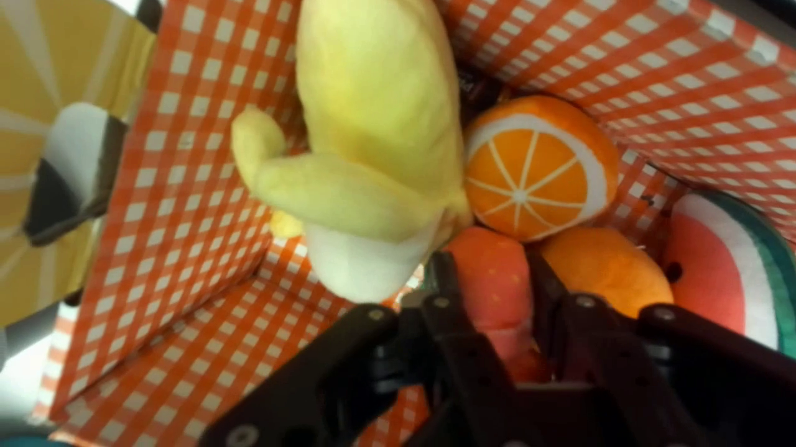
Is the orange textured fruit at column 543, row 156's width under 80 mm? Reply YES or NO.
YES.
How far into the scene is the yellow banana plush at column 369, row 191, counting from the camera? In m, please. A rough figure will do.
0.13 m from the camera.
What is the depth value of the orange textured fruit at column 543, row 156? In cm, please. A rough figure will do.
I'd say 15 cm.
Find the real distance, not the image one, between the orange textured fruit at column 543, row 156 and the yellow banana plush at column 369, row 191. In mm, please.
Best guess: 61 mm.
